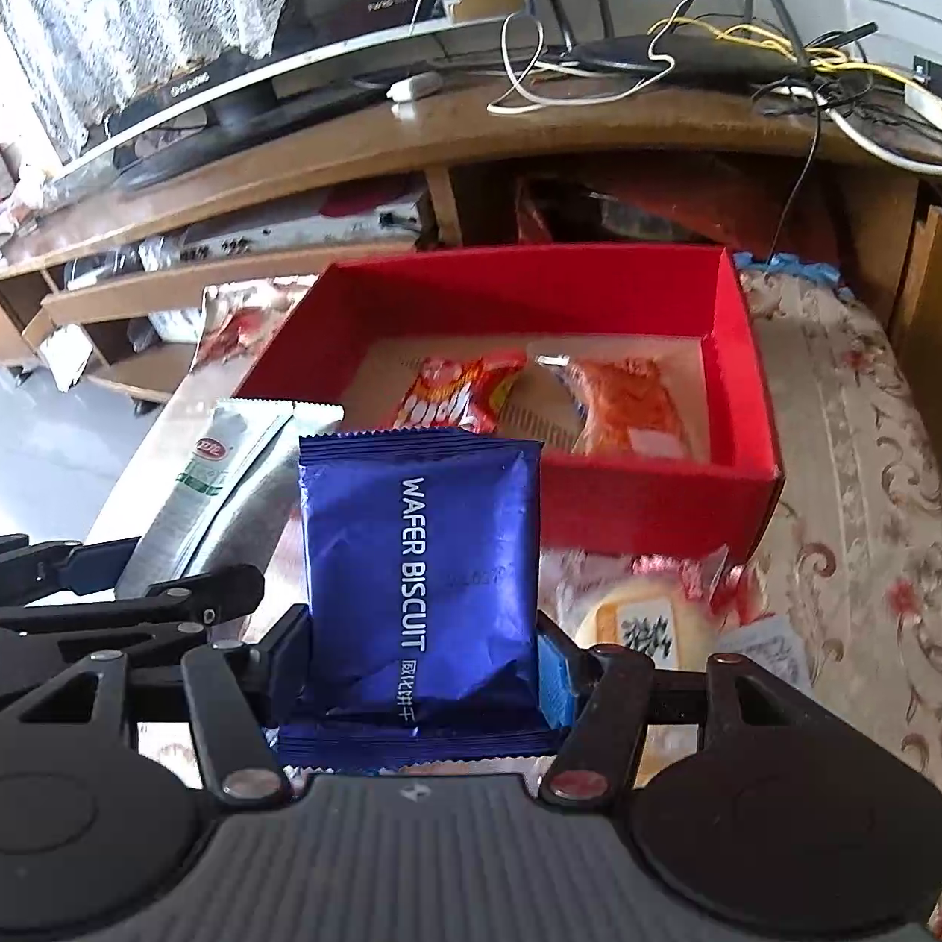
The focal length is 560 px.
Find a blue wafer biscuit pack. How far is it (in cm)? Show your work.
Pixel: (419, 526)
Edge pixels: (309, 602), (536, 592)
Span in the image = √((536 - 309)² + (602 - 592)²) = 227 px
Physical span ≈ 5.3 cm
Depth = focal length · physical span / span in the image = 560 · 5.3 / 227 = 13.1 cm
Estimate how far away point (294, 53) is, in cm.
49.8
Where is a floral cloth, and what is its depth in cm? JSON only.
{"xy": [858, 556], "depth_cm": 21.3}
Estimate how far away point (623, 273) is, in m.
0.32
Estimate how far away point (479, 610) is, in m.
0.12
